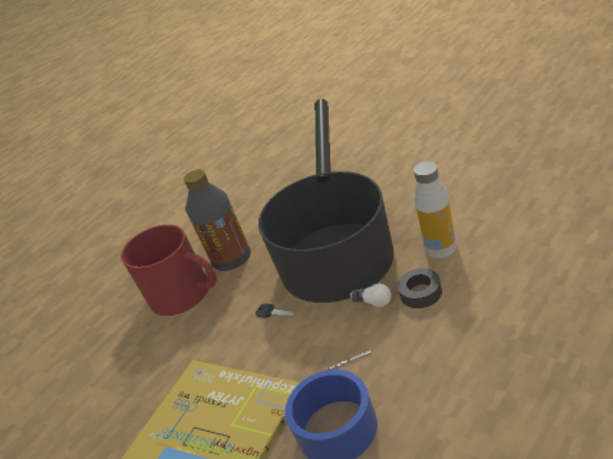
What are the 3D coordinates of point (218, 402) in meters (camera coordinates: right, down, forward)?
(-0.102, 0.204, 0.829)

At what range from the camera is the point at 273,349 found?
88.7 cm

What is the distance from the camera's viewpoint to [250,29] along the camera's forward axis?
1.773 metres

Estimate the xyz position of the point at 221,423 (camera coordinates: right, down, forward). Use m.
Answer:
(-0.096, 0.223, 0.802)

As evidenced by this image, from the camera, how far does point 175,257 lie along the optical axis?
0.950 meters

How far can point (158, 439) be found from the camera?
811mm

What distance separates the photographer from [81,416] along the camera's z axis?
0.889m

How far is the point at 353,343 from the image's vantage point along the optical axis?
85.6 cm

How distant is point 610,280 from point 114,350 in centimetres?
65.5

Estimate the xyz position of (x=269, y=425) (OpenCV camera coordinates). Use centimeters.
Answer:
(-4.1, 22.0, 78.1)

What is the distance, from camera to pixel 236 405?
81.8cm

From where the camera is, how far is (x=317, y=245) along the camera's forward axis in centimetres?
102.0

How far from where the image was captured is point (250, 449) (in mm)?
762

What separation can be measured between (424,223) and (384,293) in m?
0.110
